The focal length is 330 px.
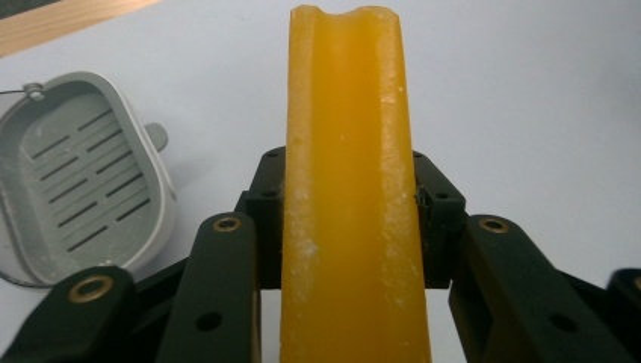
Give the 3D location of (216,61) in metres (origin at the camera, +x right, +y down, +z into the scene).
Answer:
(-0.087, -0.101, 0.273)

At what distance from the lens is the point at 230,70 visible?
0.271 meters

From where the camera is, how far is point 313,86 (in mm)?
88

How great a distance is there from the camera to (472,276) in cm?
7.4

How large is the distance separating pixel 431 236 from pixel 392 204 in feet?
0.044

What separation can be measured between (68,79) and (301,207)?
196mm

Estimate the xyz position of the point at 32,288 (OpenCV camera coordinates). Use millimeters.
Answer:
(-152, 56, 172)

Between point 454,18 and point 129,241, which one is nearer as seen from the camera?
point 129,241

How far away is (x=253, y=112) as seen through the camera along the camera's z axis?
10.20 inches

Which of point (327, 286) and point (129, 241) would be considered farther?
point (129, 241)

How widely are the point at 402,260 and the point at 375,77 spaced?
0.049m

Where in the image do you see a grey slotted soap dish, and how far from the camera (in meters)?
(71, 177), 0.190 meters

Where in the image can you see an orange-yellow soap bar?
[348, 182]

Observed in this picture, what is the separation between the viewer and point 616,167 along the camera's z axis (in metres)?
0.285

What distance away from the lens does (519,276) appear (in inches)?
2.40

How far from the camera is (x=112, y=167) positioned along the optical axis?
18.8cm

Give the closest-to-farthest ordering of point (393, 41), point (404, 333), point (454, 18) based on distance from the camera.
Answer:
point (404, 333) < point (393, 41) < point (454, 18)

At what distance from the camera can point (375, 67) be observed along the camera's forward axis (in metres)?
0.091
